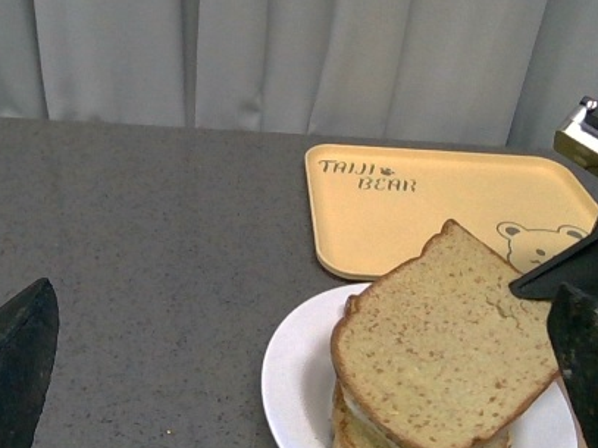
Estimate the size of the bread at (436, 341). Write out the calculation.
Physical size ≈ 11.3 cm
Endpoints: (377, 280), (511, 420)
Size in the image = sqrt((511 - 377)^2 + (420 - 280)^2) = 194 px
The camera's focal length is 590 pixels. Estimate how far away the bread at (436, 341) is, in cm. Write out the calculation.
Depth = focal length * physical size / size in the image = 590 * 11.3 / 194 = 34.4 cm
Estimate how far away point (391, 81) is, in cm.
70.2
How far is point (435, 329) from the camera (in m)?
0.365
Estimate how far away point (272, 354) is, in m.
0.402
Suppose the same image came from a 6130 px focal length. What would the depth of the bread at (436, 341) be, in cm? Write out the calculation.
Depth = focal length * physical size / size in the image = 6130 * 11.3 / 194 = 357.1 cm
